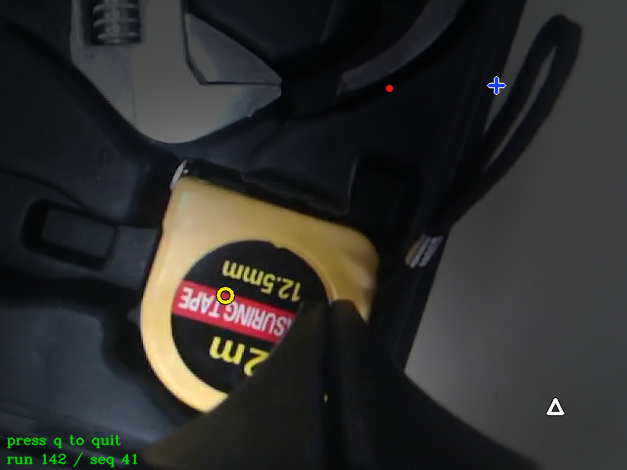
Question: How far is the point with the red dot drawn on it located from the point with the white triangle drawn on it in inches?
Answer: 4.7

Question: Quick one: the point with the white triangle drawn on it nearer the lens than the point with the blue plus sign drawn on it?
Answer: no

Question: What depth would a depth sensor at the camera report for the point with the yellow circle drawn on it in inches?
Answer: 4.7

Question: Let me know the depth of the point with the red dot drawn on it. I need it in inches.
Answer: 4.9

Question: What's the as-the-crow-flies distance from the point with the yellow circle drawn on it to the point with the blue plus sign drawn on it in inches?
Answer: 3.4

